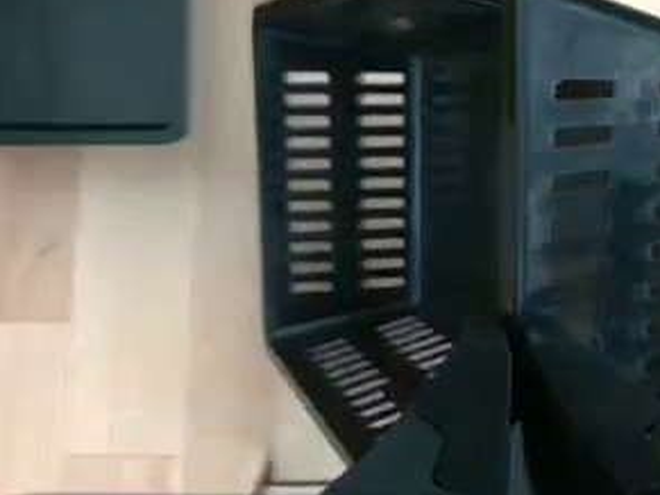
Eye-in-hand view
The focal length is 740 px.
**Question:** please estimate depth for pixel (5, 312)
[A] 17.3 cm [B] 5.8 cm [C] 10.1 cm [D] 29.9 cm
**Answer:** [D]

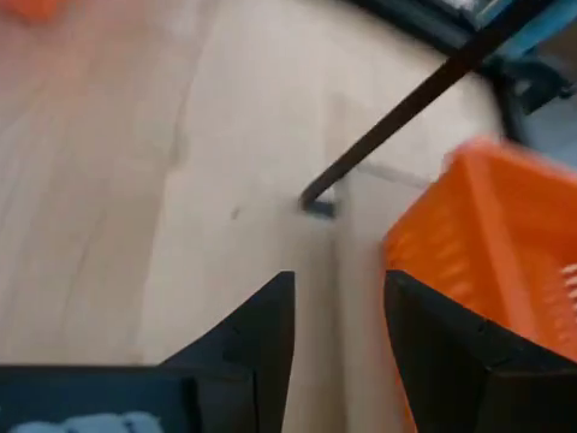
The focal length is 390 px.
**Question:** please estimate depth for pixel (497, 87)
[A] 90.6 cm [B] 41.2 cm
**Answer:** [B]

